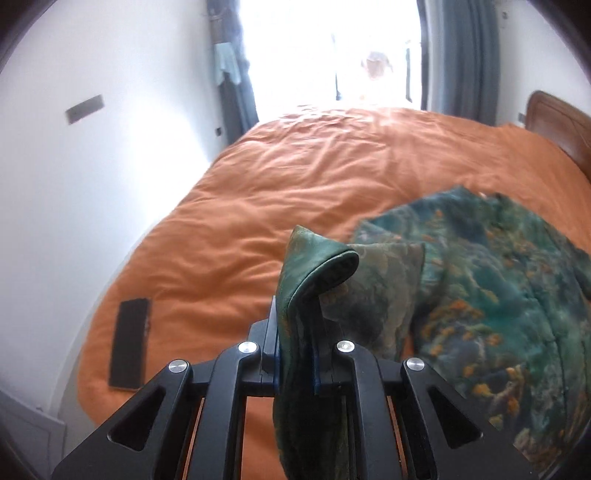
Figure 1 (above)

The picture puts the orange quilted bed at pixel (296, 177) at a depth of 0.50 m.
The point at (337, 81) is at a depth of 1.91 m.
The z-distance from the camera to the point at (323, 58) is 1.74 m.
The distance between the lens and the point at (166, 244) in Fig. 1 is 0.37 m.
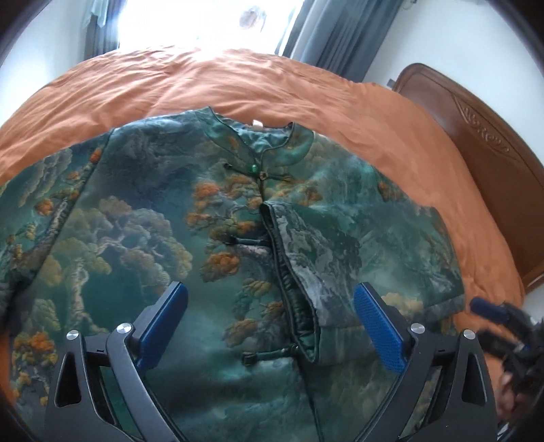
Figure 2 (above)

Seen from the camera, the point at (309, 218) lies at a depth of 0.19 m.
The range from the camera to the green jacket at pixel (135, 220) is 0.14 m.
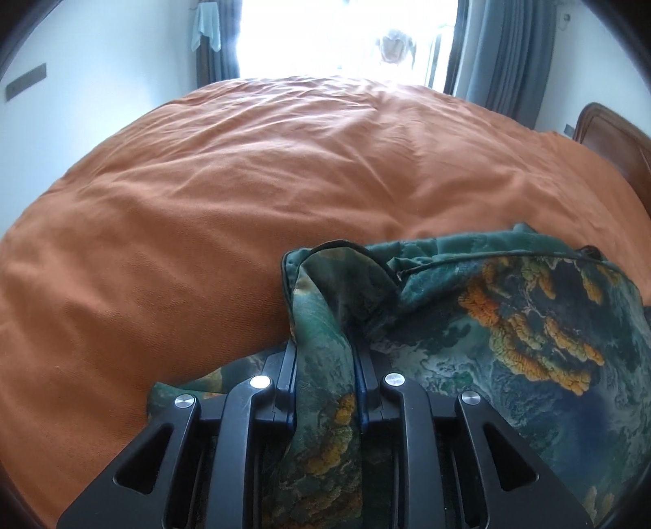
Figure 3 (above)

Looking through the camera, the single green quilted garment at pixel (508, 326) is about 0.10 m away.
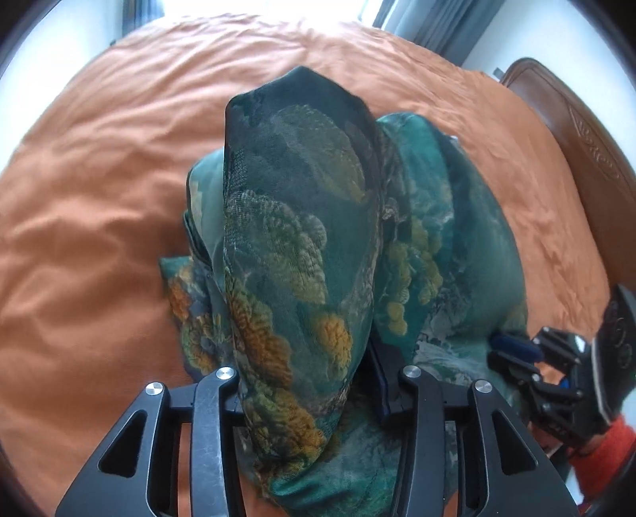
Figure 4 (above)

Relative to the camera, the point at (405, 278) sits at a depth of 0.10 m.
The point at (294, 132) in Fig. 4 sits 0.07 m from the camera.
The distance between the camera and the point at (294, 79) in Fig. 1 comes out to 1.97 m.
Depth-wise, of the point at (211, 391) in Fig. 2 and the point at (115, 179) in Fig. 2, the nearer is the point at (211, 391) in Fig. 2.
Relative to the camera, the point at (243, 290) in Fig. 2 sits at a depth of 0.14 m.
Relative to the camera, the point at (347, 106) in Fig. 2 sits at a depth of 0.63 m.
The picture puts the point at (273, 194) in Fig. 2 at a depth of 0.22 m.
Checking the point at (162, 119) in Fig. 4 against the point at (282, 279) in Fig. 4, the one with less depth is the point at (282, 279) in Fig. 4.
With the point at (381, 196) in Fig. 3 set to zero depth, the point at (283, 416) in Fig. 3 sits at -0.11 m.
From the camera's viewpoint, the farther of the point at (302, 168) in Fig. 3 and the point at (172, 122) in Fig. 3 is the point at (172, 122) in Fig. 3.
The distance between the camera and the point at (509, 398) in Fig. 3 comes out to 0.08 m.
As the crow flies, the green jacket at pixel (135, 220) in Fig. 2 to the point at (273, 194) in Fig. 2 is 0.14 m.
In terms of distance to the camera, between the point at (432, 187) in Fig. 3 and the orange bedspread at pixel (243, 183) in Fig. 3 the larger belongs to the point at (432, 187) in Fig. 3.
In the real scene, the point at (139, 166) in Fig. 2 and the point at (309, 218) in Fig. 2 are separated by 0.17 m, point to point.
